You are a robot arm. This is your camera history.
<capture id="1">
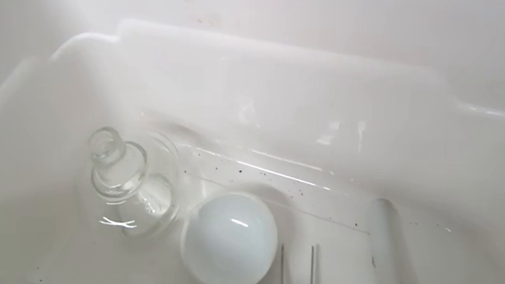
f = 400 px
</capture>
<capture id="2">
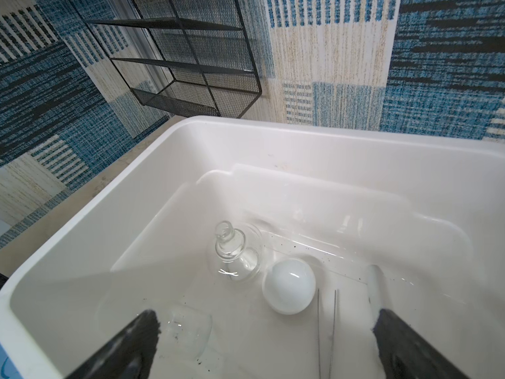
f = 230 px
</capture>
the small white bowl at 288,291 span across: 6.7 centimeters
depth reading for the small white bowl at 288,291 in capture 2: 28.7 centimeters
